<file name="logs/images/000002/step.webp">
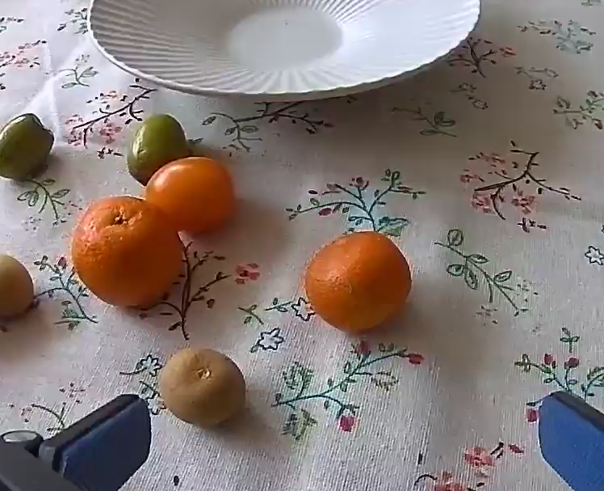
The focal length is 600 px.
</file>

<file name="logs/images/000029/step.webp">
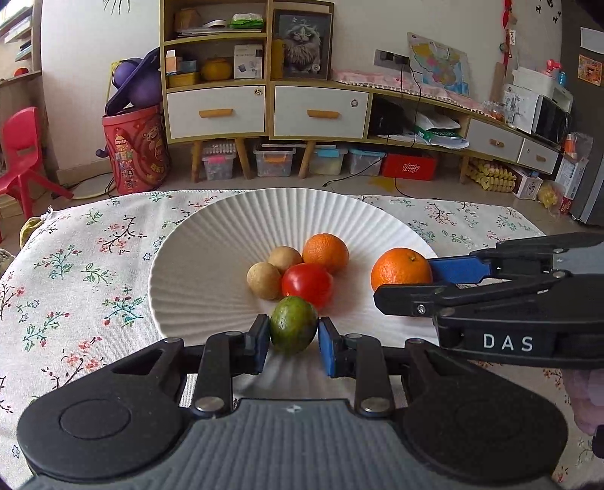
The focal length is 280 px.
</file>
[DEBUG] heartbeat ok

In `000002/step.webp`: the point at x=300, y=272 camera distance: 9in
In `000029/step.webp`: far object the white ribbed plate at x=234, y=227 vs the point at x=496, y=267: the white ribbed plate at x=234, y=227
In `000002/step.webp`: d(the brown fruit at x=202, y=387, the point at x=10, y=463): 4in
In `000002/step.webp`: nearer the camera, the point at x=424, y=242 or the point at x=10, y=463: the point at x=10, y=463
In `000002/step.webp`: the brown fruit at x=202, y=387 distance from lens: 7in
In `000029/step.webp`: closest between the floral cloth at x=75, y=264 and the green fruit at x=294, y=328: the green fruit
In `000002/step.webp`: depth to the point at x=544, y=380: 8in
